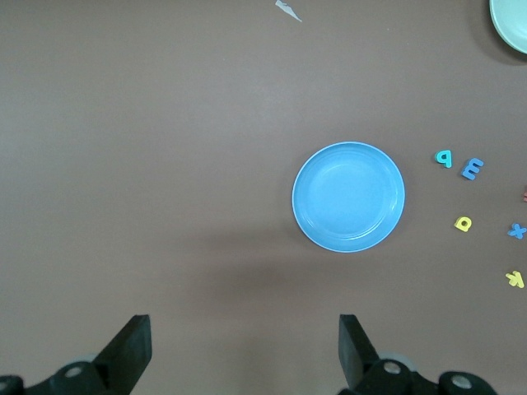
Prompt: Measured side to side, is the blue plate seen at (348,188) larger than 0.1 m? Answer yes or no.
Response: Yes

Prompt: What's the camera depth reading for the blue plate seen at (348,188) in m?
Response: Roughly 0.574 m.

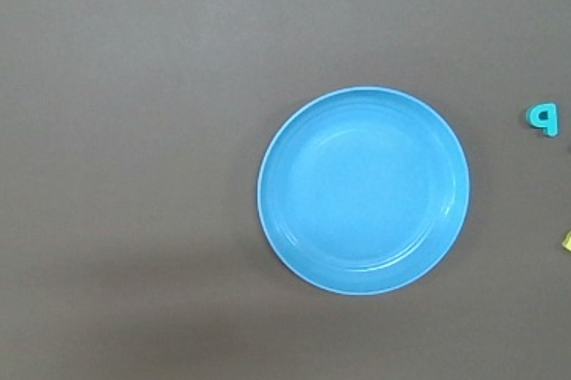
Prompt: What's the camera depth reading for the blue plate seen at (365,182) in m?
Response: Roughly 0.575 m.

